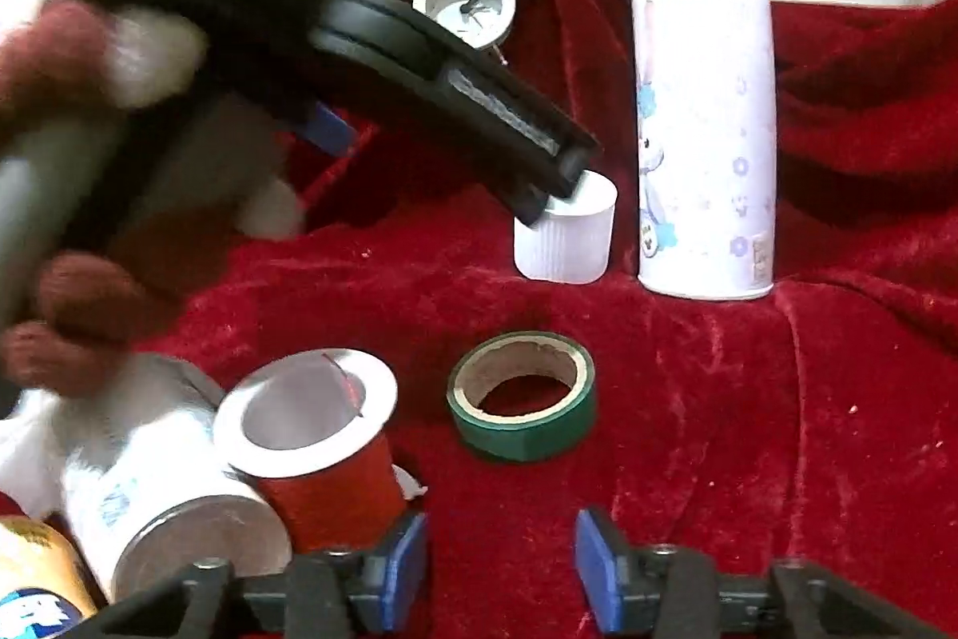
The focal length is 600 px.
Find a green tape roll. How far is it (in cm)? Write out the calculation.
Location: (533, 435)
Edges: (447, 397), (595, 397)
Apparent size = 595 - 447 = 148 px
Actual size ≈ 4.8 cm
Distance from the camera = focal length × actual size / apparent size = 600 × 4.8 / 148 = 19.5 cm
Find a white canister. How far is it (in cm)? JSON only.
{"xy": [701, 9], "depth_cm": 19.7}
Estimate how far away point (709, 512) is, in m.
0.161
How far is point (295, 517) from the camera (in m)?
0.142
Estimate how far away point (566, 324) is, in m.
0.243
